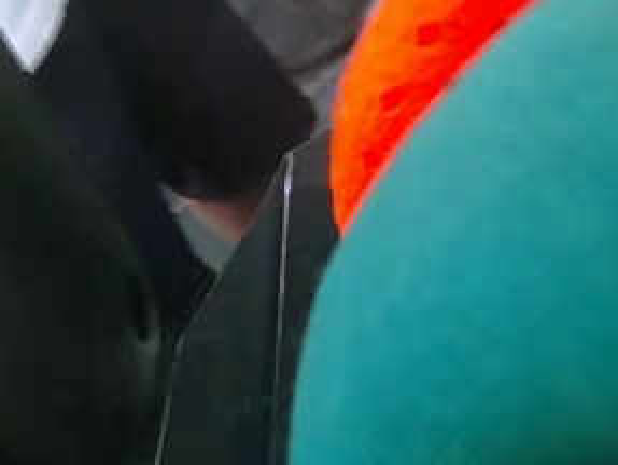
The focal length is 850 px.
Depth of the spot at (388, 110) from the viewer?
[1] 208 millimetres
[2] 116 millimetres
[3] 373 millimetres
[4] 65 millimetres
4
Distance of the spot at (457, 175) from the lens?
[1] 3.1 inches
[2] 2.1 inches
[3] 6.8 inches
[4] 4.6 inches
2
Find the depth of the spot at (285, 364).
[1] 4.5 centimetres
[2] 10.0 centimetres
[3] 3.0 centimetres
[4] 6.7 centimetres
4
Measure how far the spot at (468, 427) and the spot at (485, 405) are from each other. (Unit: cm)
0.2 centimetres
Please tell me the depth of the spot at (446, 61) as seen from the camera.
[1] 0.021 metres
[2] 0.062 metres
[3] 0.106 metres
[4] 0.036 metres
2
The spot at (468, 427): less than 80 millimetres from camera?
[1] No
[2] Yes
2
